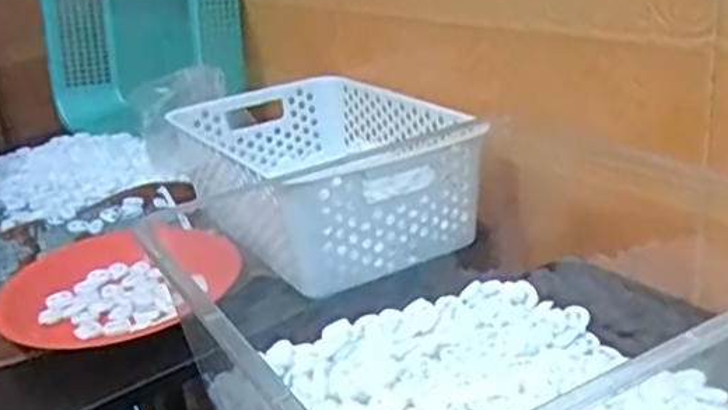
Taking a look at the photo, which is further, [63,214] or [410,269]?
[63,214]

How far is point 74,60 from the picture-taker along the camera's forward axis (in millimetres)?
1286

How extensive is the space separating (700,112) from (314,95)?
474 mm

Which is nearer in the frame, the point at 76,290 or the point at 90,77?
the point at 76,290

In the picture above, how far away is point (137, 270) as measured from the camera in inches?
27.99

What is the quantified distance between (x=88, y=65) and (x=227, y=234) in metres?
0.69

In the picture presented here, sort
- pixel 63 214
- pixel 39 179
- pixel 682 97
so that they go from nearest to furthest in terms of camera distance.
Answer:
pixel 682 97 < pixel 63 214 < pixel 39 179

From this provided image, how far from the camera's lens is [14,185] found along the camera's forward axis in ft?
3.16

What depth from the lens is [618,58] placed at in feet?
1.97

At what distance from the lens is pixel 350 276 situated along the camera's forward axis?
65.9 centimetres

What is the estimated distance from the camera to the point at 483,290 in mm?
604

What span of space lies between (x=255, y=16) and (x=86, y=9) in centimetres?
30.8

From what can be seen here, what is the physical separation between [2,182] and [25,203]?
84 millimetres

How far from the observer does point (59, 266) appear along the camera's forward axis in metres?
0.71

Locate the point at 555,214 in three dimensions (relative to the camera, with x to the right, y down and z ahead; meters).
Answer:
(0.187, 0.010, 0.783)

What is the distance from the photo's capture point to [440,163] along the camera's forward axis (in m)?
0.67

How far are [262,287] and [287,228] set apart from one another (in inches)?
2.26

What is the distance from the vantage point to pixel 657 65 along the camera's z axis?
573 mm

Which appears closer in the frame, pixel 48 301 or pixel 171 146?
pixel 48 301

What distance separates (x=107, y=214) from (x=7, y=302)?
0.19 meters

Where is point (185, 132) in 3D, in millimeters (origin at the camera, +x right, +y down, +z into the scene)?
(-190, -78, 859)

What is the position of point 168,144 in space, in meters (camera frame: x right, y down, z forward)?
(-0.219, -0.068, 0.906)

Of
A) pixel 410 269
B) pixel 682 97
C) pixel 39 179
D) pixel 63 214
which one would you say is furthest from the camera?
pixel 39 179
